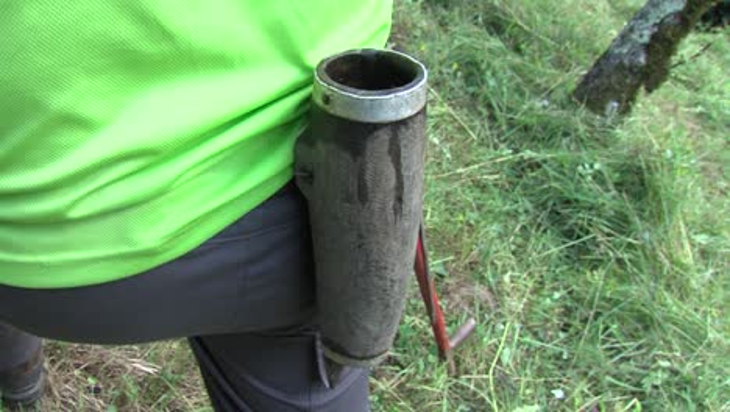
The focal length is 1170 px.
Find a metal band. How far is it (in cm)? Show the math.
Pixel: (376, 95)
Edge pixels: (314, 85), (426, 86)
Size in the image = √((426 - 314)² + (86 - 85)²) = 112 px
Actual size ≈ 8.1 cm
Depth = focal length · actual size / size in the image = 1170 · 8.1 / 112 = 84.6 cm
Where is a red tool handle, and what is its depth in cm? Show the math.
Pixel: (437, 308)
Edge pixels: (418, 230), (454, 373)
Size in the image = √((454 - 418)² + (373 - 230)²) = 147 px
Actual size ≈ 15.8 cm
Depth = focal length · actual size / size in the image = 1170 · 15.8 / 147 = 125.8 cm
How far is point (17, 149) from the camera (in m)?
0.785
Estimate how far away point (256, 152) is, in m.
0.862
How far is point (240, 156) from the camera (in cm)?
85.3
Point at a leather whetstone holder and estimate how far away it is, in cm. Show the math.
Pixel: (364, 197)
Edge pixels: (357, 365), (370, 50)
Size in the image = √((370 - 357)² + (365 - 50)²) = 315 px
Actual size ≈ 23.6 cm
Depth = focal length · actual size / size in the image = 1170 · 23.6 / 315 = 87.7 cm
